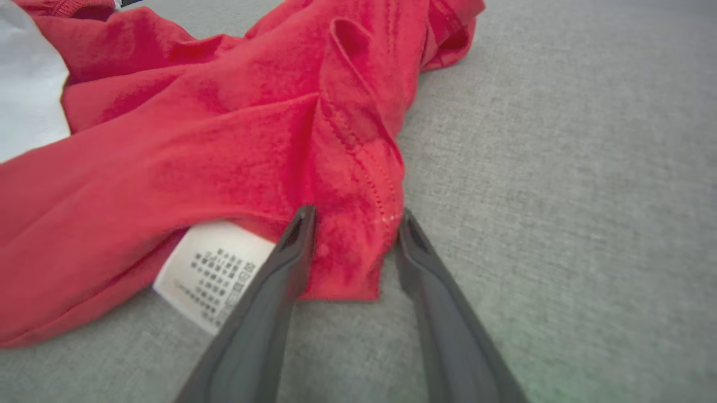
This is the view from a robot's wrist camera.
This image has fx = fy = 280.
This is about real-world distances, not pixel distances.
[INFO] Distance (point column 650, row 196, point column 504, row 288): 6.7 cm.
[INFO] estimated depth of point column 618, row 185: 9.7 cm.
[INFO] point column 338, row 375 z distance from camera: 7.9 cm.
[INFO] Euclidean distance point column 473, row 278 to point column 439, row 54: 12.1 cm.
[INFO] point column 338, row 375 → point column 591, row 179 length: 11.2 cm.
